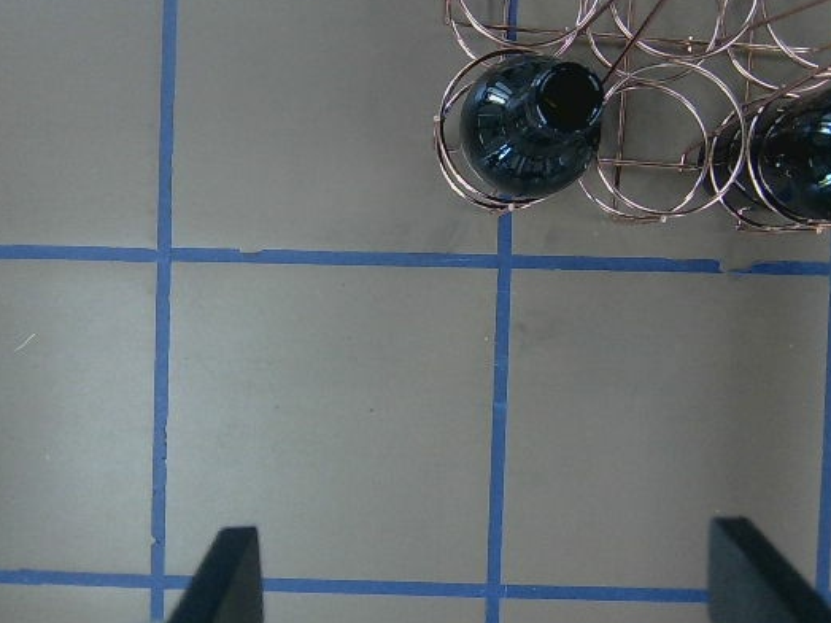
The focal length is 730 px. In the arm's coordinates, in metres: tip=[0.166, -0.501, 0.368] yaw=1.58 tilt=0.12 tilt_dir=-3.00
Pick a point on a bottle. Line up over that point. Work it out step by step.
Bottle: at (533, 110)
Spot straight below the gripper: (452, 364)
Gap right in the image ≈ 0.028 m
Gap up in the image ≈ 0.121 m
Image right, in the arm's axes = (cos(yaw), sin(yaw)) = (cos(1.58), sin(1.58)) = (-0.009, 1.000)
Image up, in the arm's axes = (-sin(yaw), cos(yaw)) = (-1.000, -0.009)
Move = gap right × image right + gap up × image up = 0.028 × (-0.009, 1.000) + 0.121 × (-1.000, -0.009) = (-0.121, 0.027) m
Target = tip + move = (0.166, -0.501) + (-0.121, 0.027) = (0.045, -0.474) m
Distance to move = √((-0.121)² + 0.027²) = 0.124 m
Lined up already (within 0.02 m)? 0.124 ≥ 0.02, so no
